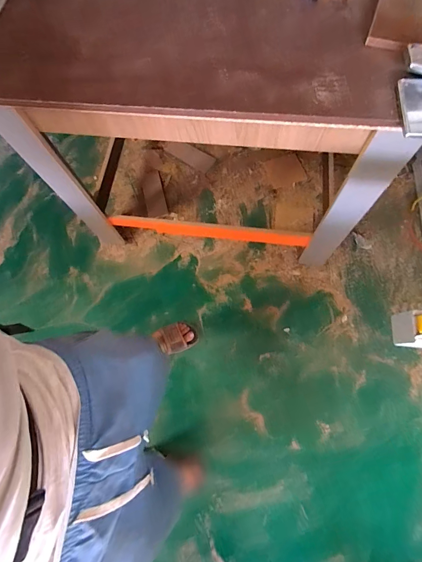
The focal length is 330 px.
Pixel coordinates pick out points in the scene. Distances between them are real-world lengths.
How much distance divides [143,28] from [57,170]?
0.492 m

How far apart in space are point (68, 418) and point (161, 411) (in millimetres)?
920

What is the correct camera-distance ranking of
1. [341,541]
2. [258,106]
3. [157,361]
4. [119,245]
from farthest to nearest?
[119,245] > [341,541] > [157,361] > [258,106]

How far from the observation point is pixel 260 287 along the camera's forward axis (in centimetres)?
144.4

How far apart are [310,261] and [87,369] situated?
1.059 meters

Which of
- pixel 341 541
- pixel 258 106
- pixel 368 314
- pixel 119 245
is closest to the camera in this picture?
pixel 258 106

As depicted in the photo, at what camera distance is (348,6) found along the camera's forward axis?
2.213ft

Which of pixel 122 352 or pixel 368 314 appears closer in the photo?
pixel 122 352

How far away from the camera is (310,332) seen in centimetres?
137.6

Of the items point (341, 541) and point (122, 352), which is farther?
point (341, 541)

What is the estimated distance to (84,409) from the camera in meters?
0.502

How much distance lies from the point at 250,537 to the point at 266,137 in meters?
1.294

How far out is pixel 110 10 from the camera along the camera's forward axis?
0.770 m

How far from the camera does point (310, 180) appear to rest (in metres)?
1.575

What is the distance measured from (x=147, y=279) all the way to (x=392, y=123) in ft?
3.650

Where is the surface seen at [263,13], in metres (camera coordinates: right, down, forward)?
(0.127, -0.646, 0.701)

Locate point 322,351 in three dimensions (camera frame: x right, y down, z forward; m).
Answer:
(0.447, 0.266, 1.357)

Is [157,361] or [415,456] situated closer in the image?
[157,361]

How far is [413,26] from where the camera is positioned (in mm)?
622

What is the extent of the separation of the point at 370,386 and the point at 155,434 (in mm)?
835

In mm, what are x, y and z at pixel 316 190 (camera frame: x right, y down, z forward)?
(502, -442, 1506)

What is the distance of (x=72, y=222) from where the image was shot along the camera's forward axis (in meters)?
1.564

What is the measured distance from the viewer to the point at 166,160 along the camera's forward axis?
161.5 centimetres
